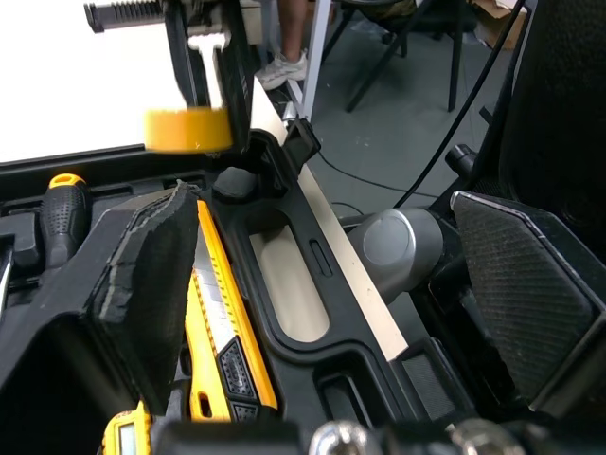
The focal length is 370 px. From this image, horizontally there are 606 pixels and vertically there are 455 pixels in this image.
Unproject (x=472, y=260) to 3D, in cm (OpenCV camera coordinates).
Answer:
(4.2, 0.8, 9.2)

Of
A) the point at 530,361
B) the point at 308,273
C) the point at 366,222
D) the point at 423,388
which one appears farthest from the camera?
the point at 366,222

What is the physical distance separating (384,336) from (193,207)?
17.2 cm

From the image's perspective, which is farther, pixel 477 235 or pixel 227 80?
pixel 227 80

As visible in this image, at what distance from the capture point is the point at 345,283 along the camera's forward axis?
0.704ft

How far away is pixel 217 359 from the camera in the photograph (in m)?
0.180

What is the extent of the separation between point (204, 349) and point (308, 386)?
0.176 ft

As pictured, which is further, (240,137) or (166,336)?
(240,137)

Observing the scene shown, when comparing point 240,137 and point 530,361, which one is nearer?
point 530,361

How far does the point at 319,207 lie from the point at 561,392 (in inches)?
9.06

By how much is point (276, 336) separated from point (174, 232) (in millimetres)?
123

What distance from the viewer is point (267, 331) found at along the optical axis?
19.0cm

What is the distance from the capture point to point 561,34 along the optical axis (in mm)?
221

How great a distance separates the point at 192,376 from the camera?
17.7cm

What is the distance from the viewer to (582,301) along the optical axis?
59 millimetres

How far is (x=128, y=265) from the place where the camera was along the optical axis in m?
0.060

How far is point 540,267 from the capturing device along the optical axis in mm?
67

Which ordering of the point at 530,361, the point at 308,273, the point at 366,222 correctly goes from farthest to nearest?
1. the point at 366,222
2. the point at 308,273
3. the point at 530,361

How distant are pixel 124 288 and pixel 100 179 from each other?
0.217 metres

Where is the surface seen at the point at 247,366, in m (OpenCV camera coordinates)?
(-0.027, 0.068, 0.181)

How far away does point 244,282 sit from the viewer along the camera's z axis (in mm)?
210

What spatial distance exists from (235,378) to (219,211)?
0.350 ft

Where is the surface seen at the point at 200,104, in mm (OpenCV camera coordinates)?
(-53, -62, 190)
